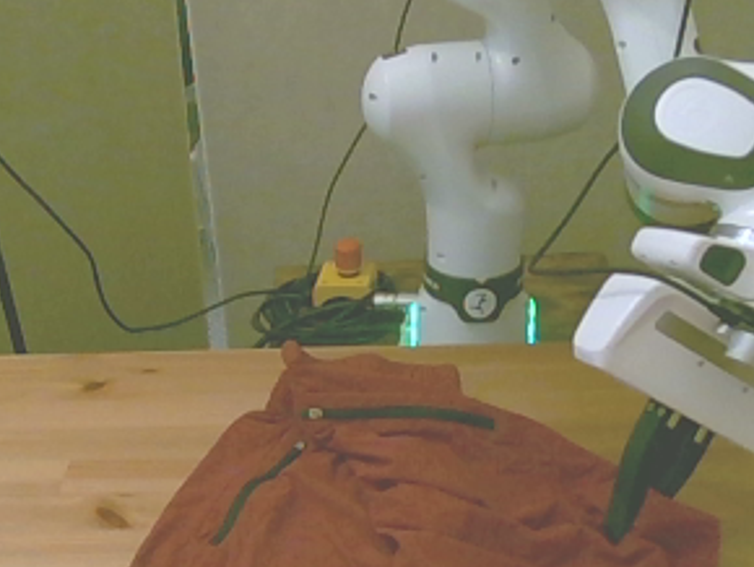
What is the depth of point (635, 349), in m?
0.66
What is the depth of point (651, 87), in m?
0.68
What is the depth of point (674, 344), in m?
0.67
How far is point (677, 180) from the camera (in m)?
0.68
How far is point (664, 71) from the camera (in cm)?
67.9
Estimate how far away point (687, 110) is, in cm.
66.5
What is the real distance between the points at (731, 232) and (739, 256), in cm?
3.4
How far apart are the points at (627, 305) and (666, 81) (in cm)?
15.6
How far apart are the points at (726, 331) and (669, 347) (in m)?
0.04
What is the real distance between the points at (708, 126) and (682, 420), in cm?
19.4
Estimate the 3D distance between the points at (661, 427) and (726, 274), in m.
0.11
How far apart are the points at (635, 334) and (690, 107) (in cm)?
15.4
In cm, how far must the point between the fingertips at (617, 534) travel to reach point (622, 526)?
1.6
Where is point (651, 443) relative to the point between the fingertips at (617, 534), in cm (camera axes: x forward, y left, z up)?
-2.4, -1.6, 6.5
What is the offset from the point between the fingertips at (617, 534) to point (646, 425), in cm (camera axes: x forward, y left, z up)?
-1.5, -1.5, 7.8
